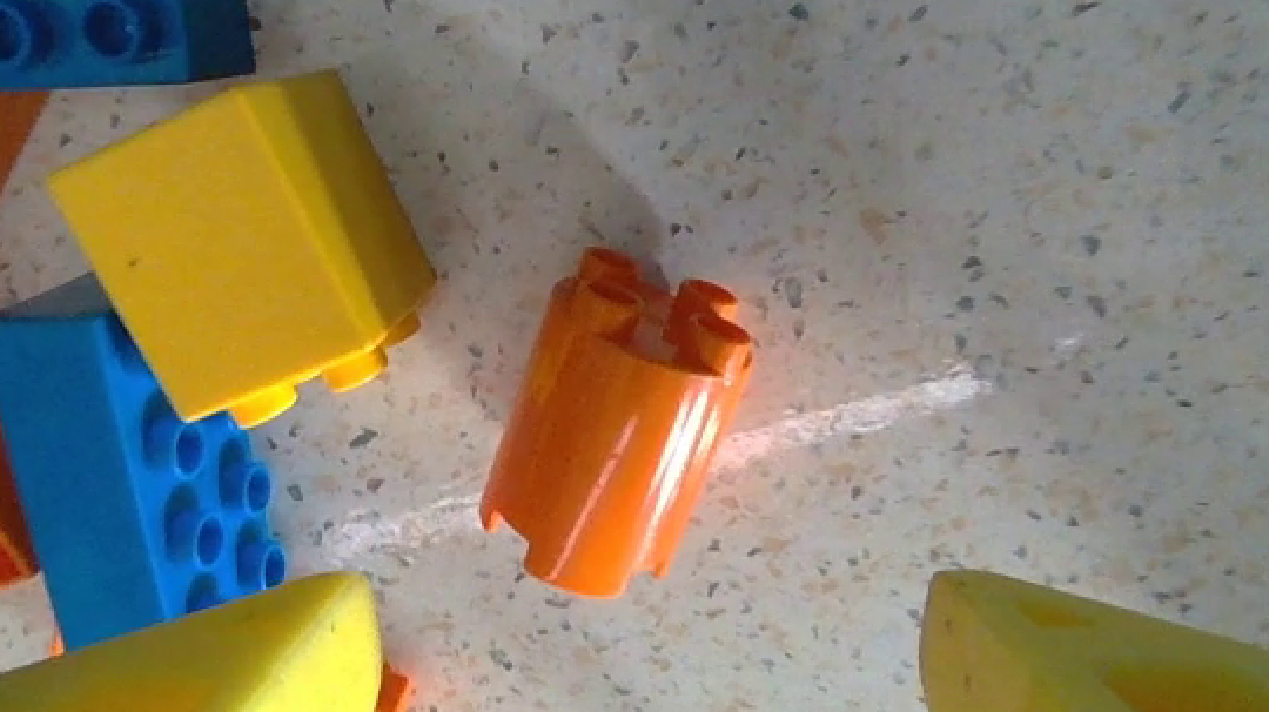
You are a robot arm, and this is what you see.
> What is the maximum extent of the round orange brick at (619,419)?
around 48 mm
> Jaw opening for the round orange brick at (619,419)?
around 31 mm
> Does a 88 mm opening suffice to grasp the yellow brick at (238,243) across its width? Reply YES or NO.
YES
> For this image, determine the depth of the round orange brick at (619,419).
around 129 mm
